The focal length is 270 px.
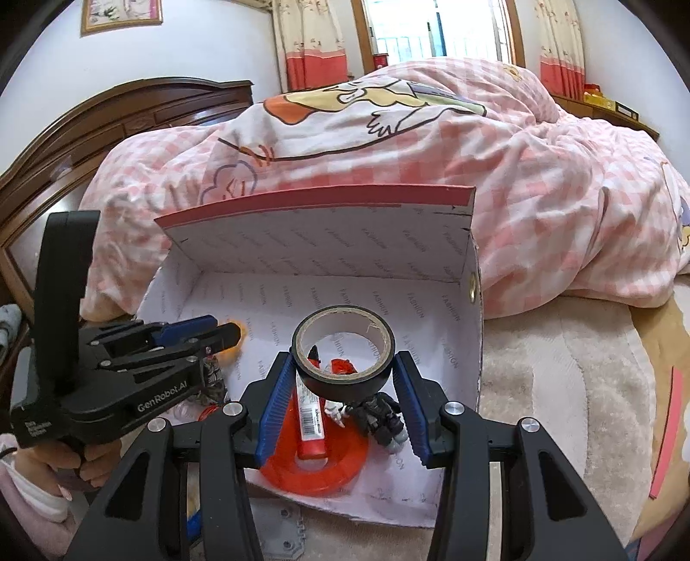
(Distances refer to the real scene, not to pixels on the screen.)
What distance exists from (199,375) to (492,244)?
207mm

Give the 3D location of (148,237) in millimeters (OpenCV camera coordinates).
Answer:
(-233, -63, 247)

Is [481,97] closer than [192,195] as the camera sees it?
No

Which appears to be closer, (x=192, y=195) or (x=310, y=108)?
(x=310, y=108)

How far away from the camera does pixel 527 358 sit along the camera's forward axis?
17.3 centimetres

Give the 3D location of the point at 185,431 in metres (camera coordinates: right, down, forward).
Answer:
(-0.051, 0.045, 0.065)

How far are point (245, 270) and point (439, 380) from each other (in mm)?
204

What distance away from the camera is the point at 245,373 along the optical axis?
0.192 m

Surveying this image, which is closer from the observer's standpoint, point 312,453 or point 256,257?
point 312,453

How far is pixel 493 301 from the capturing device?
18.6 centimetres

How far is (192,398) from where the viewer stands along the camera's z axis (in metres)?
0.165

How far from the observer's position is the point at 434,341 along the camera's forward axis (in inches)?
6.82

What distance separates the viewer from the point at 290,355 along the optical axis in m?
0.114

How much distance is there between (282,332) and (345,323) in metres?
0.088

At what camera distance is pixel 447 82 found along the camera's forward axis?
1.063 ft

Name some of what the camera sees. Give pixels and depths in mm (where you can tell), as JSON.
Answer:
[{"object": "black tape roll", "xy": [344, 352], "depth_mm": 185}, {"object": "pink checked duvet", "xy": [539, 194], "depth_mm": 149}, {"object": "red ring", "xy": [315, 471]}, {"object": "grey plate", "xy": [280, 535]}, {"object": "beige blanket", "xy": [561, 367], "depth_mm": 157}]

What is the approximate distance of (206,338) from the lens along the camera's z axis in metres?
0.165

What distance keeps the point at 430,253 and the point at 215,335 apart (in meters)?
0.160
